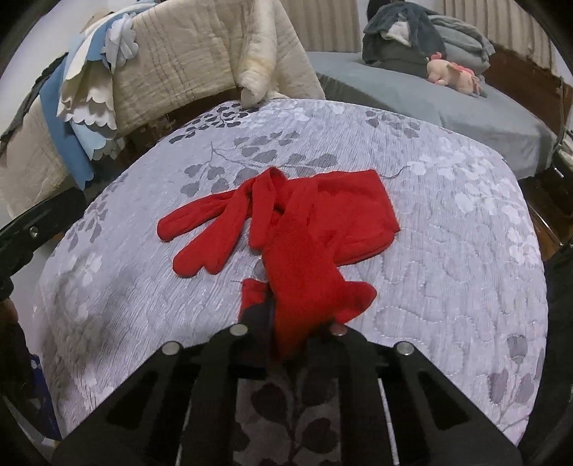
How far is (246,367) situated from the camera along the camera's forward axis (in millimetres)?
64

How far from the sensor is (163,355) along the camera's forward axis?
6.1 centimetres

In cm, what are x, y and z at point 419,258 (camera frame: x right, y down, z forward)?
(9.1, 1.7, 13.1)

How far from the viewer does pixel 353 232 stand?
0.472 feet

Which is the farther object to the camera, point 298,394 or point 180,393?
point 298,394

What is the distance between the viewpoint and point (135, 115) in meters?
0.350

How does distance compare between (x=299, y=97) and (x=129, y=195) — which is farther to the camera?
(x=299, y=97)

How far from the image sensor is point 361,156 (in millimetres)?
213

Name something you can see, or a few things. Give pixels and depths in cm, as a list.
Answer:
- grey leaf-patterned quilt [447,233]: 14.0 cm

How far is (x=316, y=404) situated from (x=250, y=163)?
0.220 m

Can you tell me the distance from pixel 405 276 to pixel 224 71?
49.1cm

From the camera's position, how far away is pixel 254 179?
168 millimetres

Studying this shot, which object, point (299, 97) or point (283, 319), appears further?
point (299, 97)

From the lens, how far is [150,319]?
4.97 inches

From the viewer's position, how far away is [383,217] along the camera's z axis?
152 mm

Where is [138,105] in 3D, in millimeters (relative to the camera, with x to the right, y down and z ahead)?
(-324, -281, 334)

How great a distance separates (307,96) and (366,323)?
1.738 feet

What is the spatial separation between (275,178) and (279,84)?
1.328 feet
